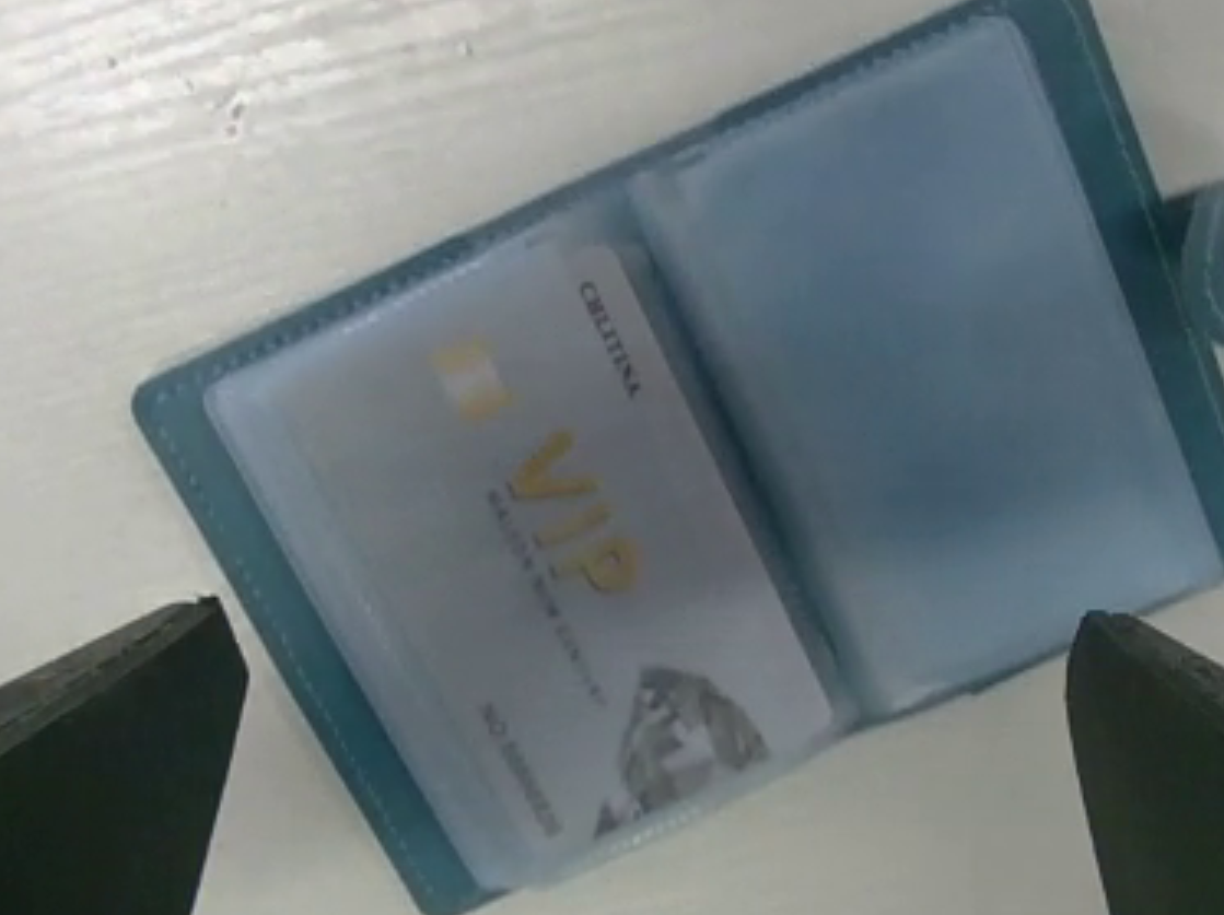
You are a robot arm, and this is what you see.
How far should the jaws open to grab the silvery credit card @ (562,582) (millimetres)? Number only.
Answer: 65
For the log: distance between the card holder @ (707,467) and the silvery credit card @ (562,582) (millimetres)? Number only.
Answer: 28
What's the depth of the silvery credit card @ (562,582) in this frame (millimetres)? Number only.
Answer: 219
